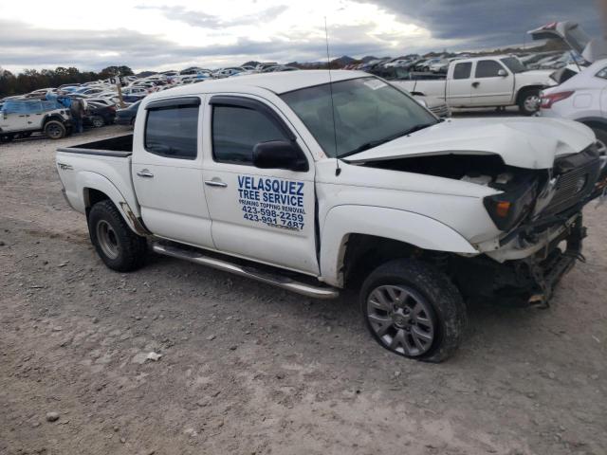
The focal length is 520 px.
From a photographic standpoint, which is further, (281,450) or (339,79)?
(339,79)

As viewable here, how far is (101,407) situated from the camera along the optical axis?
3385 mm

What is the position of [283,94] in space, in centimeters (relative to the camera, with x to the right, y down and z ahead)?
(-15, -99, 391)

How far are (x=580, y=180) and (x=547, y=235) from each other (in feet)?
1.44

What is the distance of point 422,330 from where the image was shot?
339 cm

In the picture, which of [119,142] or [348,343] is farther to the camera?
[119,142]

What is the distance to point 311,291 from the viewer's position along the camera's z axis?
147 inches

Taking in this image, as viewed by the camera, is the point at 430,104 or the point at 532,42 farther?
the point at 430,104

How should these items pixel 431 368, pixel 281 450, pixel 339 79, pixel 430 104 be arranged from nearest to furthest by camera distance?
pixel 281 450 → pixel 431 368 → pixel 339 79 → pixel 430 104

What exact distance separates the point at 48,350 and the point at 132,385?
1046 mm

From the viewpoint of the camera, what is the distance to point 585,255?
4.84m

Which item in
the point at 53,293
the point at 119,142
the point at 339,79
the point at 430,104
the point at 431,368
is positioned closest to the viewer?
the point at 431,368

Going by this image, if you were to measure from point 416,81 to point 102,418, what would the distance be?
13.9m

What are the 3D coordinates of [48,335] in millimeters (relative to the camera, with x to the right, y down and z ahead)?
(-2146, 907, 4418)

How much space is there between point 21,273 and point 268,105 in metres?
3.86

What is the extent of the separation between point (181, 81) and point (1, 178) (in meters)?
22.5

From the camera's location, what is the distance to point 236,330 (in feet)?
13.7

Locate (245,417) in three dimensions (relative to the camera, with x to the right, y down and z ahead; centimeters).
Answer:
(-35, 114, 313)

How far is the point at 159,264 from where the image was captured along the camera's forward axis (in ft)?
18.9

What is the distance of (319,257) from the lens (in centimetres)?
368

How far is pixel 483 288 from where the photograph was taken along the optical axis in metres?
3.35

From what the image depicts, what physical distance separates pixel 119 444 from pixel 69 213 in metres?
6.10

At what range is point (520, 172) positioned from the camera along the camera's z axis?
10.2 ft
